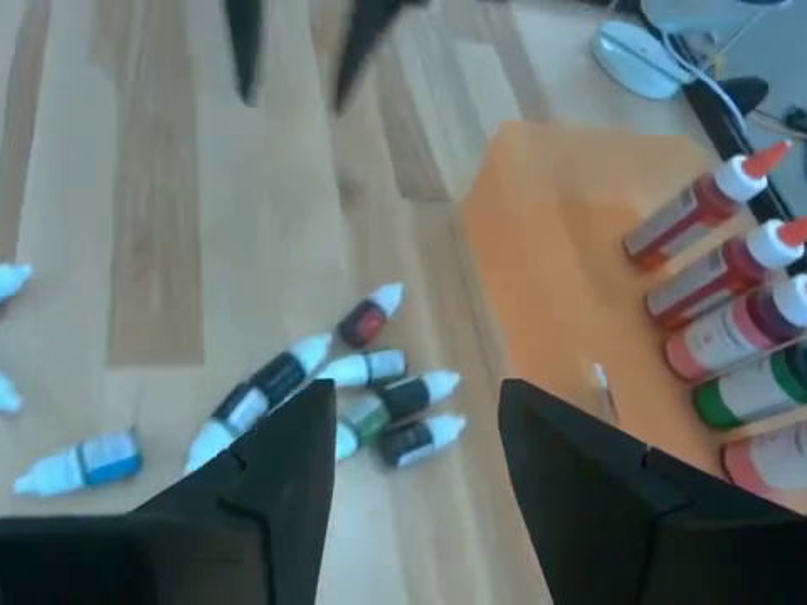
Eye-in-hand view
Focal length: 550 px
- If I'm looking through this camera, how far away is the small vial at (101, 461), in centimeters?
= 22.6
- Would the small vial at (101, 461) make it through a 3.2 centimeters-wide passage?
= Yes.
